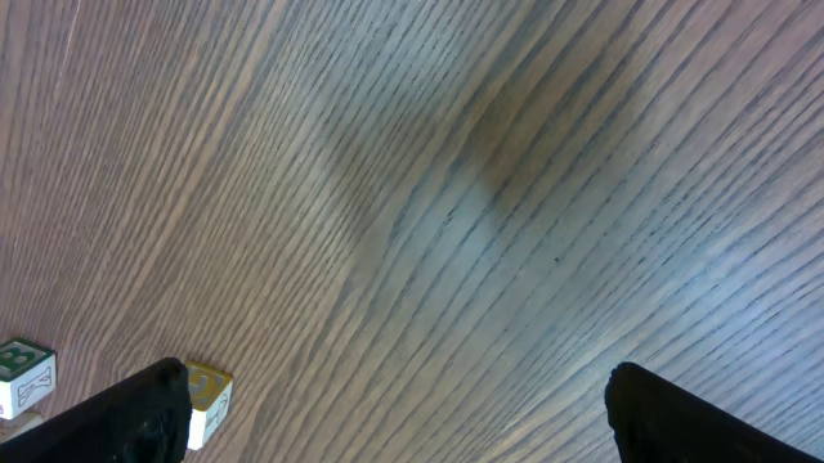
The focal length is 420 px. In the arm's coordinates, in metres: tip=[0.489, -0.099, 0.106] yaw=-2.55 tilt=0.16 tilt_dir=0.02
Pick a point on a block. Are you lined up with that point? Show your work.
Block: at (27, 359)
Spot straight below the gripper: (440, 226)
Error right in the image ~ -0.253 m
Error up in the image ~ -0.099 m
Image right, in the arm's axes = (cos(yaw), sin(yaw)) = (cos(-2.55), sin(-2.55)) = (-0.830, -0.558)
Image up, in the arm's axes = (-sin(yaw), cos(yaw)) = (0.558, -0.830)
Move = error right * image right + error up * image up = -0.253 * (-0.830, -0.558) + (-0.099) * (0.558, -0.830) = (0.155, 0.223) m
Goal = tip + move = (0.489, -0.099) + (0.155, 0.223) = (0.644, 0.124) m
Length of the move = sqrt(0.155**2 + 0.223**2) = 0.272 m
Lined up (within 0.02 m)? 0.272 >= 0.02, so no
